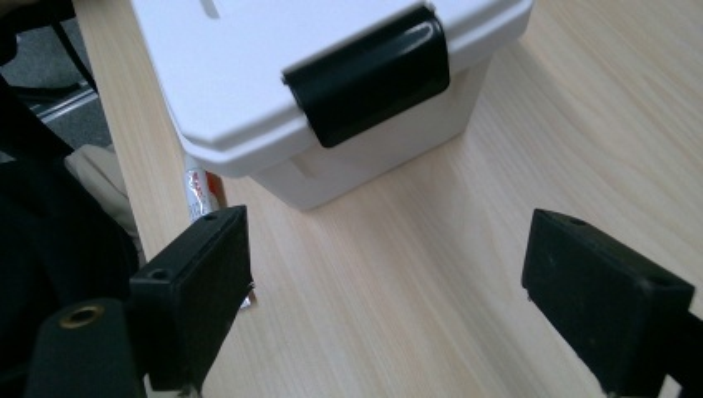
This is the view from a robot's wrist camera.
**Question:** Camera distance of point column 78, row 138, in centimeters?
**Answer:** 115.3 centimeters

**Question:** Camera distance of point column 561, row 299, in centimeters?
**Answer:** 8.4 centimeters

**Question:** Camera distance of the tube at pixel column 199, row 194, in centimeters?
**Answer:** 28.6 centimeters

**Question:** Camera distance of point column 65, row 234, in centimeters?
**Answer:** 33.5 centimeters

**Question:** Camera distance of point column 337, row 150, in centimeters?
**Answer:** 20.6 centimeters

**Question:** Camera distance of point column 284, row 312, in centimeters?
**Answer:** 26.8 centimeters

